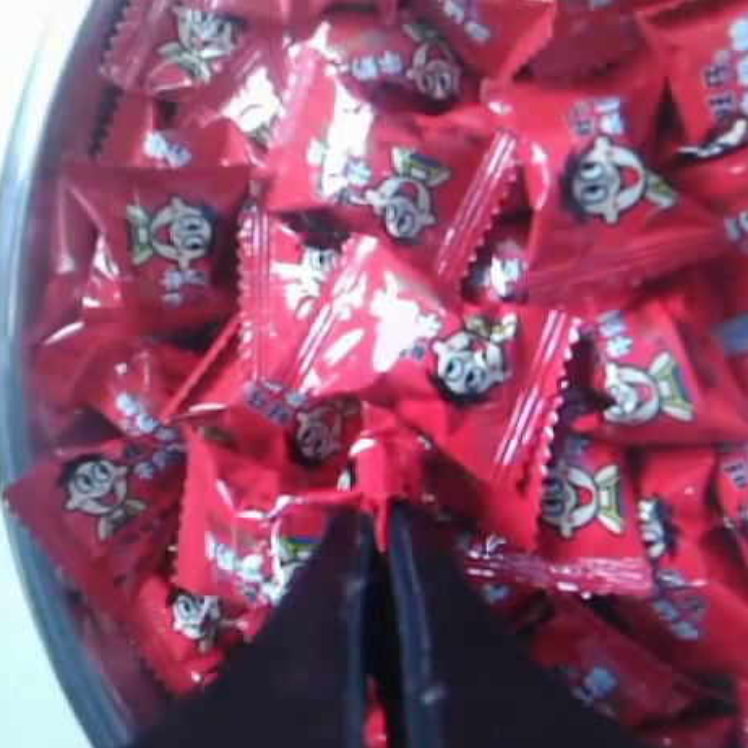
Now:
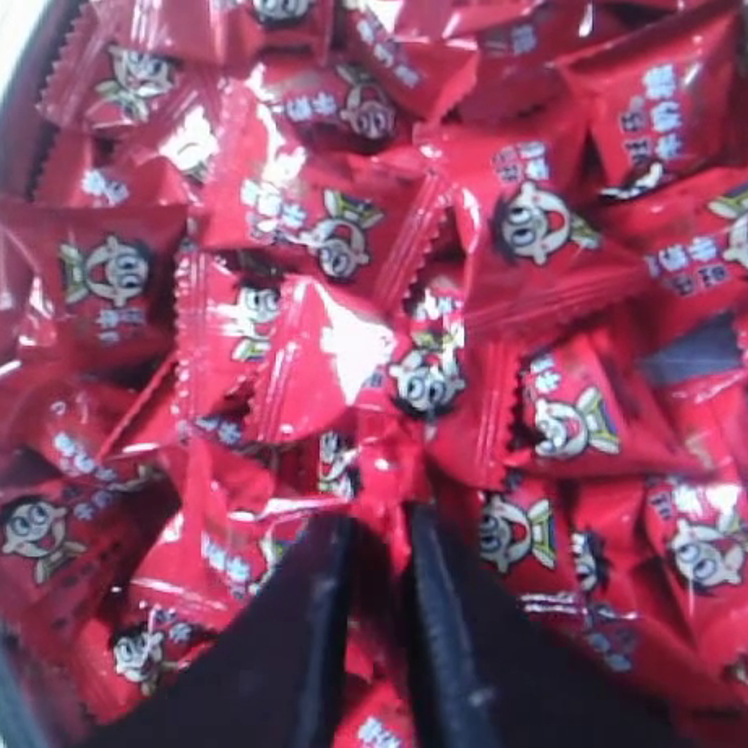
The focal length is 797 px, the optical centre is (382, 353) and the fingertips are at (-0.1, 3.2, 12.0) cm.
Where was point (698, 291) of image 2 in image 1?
out of view
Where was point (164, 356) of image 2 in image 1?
[228, 318]
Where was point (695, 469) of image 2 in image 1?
out of view
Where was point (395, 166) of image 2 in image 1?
[463, 124]
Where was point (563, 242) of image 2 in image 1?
[637, 200]
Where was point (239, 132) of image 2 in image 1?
[305, 91]
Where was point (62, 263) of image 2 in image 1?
[128, 224]
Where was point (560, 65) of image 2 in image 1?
[639, 18]
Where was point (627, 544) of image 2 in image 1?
[697, 512]
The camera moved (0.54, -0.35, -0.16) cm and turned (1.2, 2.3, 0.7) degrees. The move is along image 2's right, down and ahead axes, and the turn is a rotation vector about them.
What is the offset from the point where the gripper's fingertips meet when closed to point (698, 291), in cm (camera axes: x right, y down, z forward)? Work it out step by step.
In image 1: out of view, so can't triangulate
Depth ≈ 12.8 cm
Right of the camera = (x - centre x) × depth / focal length = (698 - 382) × 12.8 / 797 = 5.1 cm
Down from the camera = (y - centre y) × depth / focal length = (291 - 353) × 12.8 / 797 = -1.0 cm
Offset = (right, down, depth) - fingertips = (5.1, -1.0, 12.8) - (-0.1, 3.2, 12.0) = (5.2, -4.2, 0.8) cm
Between the fingers? no
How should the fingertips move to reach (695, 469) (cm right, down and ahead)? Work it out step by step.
In image 1: out of view, so can't triangulate
Depth ≈ 12.4 cm
Right of the camera = (x - centre x) × depth / focal length = (695 - 382) × 12.4 / 797 = 4.9 cm
Down from the camera = (y - centre y) × depth / focal length = (469 - 353) × 12.4 / 797 = 1.8 cm
Offset = (right, down, depth) - fingertips = (4.9, 1.8, 12.4) - (-0.1, 3.2, 12.0) = (5.0, -1.4, 0.4) cm
Between the fingers? maybe
